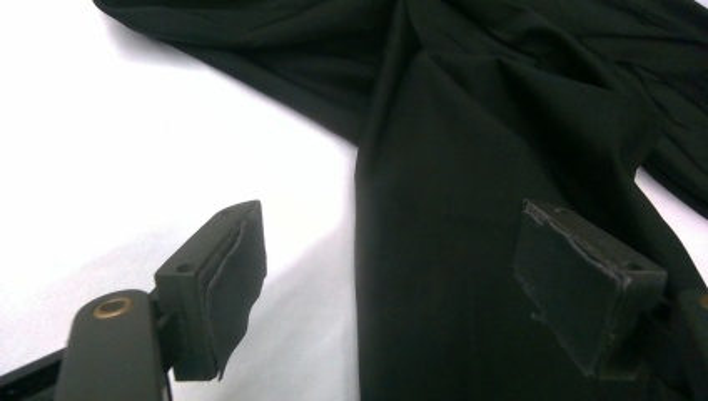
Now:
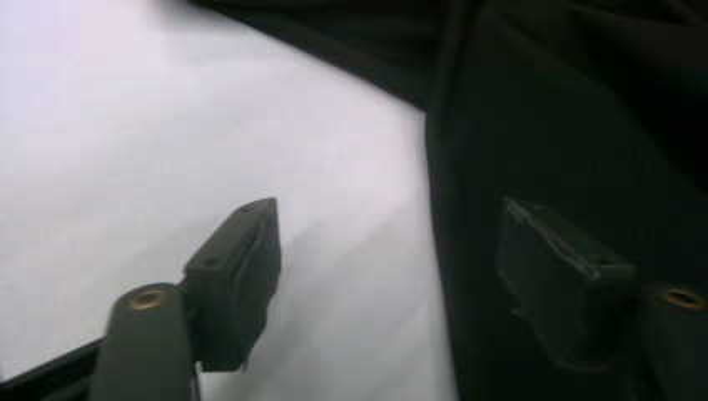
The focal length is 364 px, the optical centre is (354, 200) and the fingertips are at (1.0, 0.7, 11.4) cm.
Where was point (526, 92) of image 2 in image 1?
[453, 131]
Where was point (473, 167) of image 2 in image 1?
[395, 202]
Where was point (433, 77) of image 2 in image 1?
[367, 116]
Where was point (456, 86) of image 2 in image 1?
[388, 124]
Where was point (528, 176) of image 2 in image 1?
[447, 210]
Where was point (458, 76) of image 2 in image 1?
[391, 114]
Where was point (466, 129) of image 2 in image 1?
[392, 166]
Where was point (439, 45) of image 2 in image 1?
[375, 86]
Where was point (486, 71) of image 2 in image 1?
[418, 110]
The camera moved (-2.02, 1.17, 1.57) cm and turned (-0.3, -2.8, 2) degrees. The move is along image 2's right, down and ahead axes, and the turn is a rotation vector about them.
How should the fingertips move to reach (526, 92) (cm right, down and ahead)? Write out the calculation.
Match in image 1: (453, 131)
Lens distortion: small
Without the rotation = (453, 131) rotated by (0.3, 2.8, -2) degrees = (470, 124)
Shift in x = 470 - 526 = -56 px
Pixels from centre = 470 - 354 = 116 px
Depth = (focal length * move right - pixels from centre * move ahead) / shift = (364 * (-2.02) - 116 * 1.57) / (-56) = (-735.28 - 182.12) / (-56) = -917.4 / (-56) = 16.4 cm
Right of the camera = (x - centre x) * depth / focal length = (526 - 354) * 16.4 / 364 = 7.7 cm
Down from the camera = (y - centre y) * depth / focal length = (92 - 200) * 16.4 / 364 = -4.9 cm
Offset = (right, down, depth) - fingertips = (7.7, -4.9, 16.4) - (1.0, 0.7, 11.4) = (6.7, -5.6, 5.0) cm
Between the fingers? no
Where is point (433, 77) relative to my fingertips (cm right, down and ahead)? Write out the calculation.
Match in image 1: (367, 116)
Lens distortion: small
Without the rotation = (367, 116) rotated by (0.3, 2.8, -2) degrees = (382, 113)
Shift in x = 382 - 433 = -51 px
Pixels from centre = 382 - 354 = 28 px
Depth = (focal length * move right - pixels from centre * move ahead) / shift = (364 * (-2.02) - 28 * 1.57) / (-51) = (-735.28 - 43.96) / (-51) = -779.24 / (-51) = 15.3 cm
Right of the camera = (x - centre x) * depth / focal length = (433 - 354) * 15.3 / 364 = 3.3 cm
Down from the camera = (y - centre y) * depth / focal length = (77 - 200) * 15.3 / 364 = -5.2 cm
Offset = (right, down, depth) - fingertips = (3.3, -5.2, 15.3) - (1.0, 0.7, 11.4) = (2.3, -5.9, 3.9) cm
Between the fingers? no
